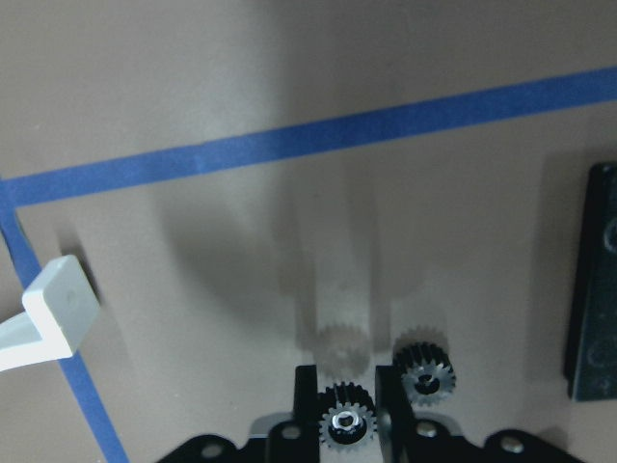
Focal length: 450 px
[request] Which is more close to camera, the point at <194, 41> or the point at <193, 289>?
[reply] the point at <194, 41>
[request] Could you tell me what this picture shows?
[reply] A black gripper holds a small dark gear above a plain greyish surface marked with blue tape, with another similar gear beside it, a white angular object on the left and a black object on the right.
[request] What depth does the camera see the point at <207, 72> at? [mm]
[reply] 133 millimetres
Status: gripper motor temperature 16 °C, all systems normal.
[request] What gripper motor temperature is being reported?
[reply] The reported gripper motor temperature is 16 °C.
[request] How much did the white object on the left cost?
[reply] I can't tell its price from a photo.
